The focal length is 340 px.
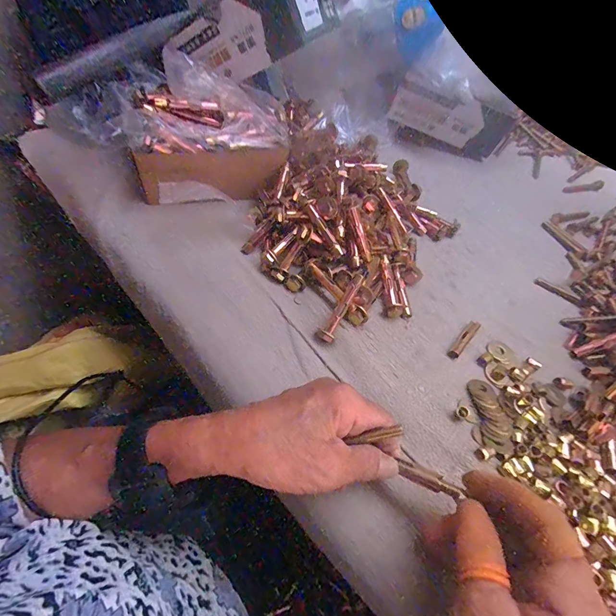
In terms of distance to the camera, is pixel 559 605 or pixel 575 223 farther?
pixel 575 223

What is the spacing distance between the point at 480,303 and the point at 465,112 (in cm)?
27.0

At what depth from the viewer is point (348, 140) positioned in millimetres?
425

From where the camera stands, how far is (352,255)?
33.0cm

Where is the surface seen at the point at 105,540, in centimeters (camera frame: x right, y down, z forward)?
(-13.2, 15.2, 21.9)

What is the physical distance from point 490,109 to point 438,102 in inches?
2.89

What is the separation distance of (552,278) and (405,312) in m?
0.192

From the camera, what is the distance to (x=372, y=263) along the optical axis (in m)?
0.333

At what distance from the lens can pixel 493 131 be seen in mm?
466

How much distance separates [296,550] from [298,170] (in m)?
0.341

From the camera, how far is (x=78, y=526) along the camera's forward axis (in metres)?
0.221

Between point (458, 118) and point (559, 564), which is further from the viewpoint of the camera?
point (458, 118)

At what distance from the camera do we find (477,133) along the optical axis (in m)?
0.467

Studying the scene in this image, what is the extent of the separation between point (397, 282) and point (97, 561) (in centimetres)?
30.8

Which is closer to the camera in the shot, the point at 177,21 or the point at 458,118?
the point at 177,21

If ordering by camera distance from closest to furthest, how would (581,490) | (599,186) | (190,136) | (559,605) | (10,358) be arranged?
1. (559,605)
2. (581,490)
3. (190,136)
4. (10,358)
5. (599,186)

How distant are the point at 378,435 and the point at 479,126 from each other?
17.71 inches

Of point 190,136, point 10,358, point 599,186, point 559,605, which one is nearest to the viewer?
point 559,605

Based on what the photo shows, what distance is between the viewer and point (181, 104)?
0.315 meters

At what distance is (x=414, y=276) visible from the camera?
0.343 m

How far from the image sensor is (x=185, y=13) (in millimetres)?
343

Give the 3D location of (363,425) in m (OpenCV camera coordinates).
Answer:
(0.034, 0.073, 0.207)

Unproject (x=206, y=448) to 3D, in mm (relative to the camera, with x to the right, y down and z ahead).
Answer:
(-57, 80, 191)
